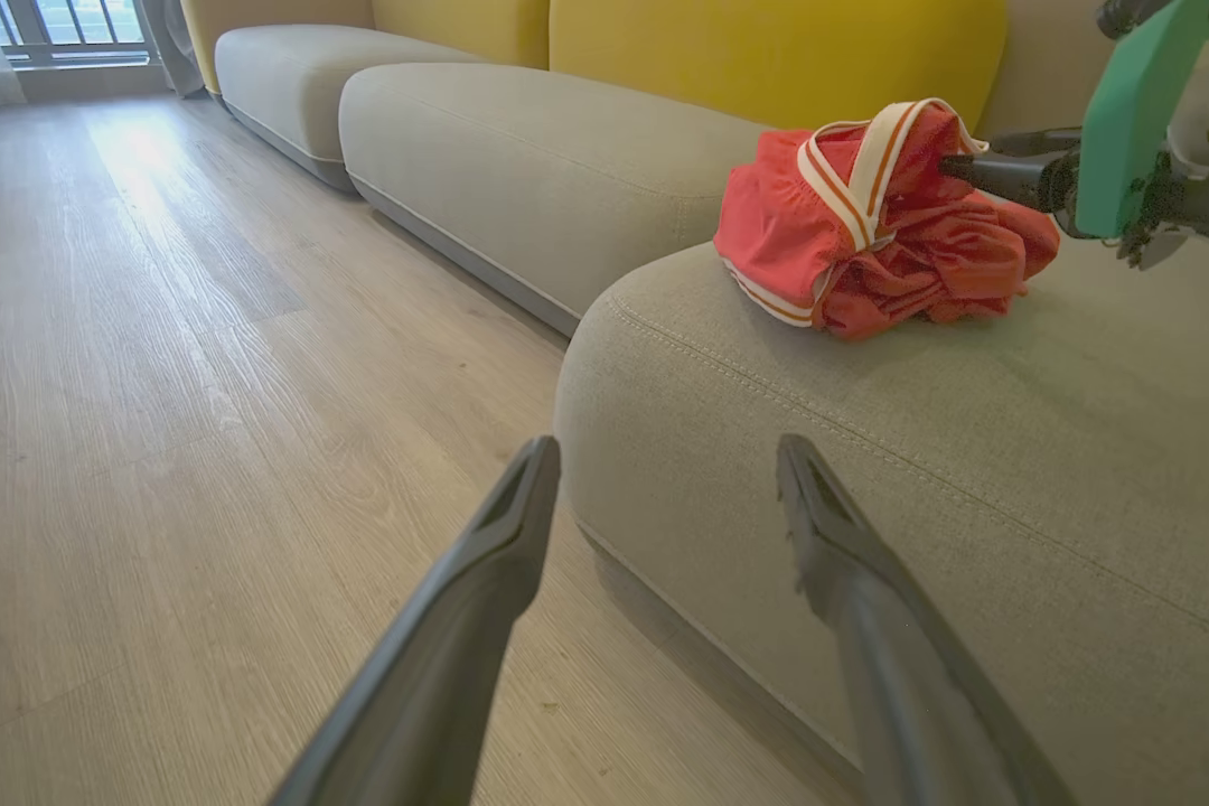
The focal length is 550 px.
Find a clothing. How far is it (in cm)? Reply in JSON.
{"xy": [878, 234], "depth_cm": 31.5}
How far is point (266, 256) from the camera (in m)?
1.168
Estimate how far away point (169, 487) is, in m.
0.641
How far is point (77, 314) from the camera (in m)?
0.919
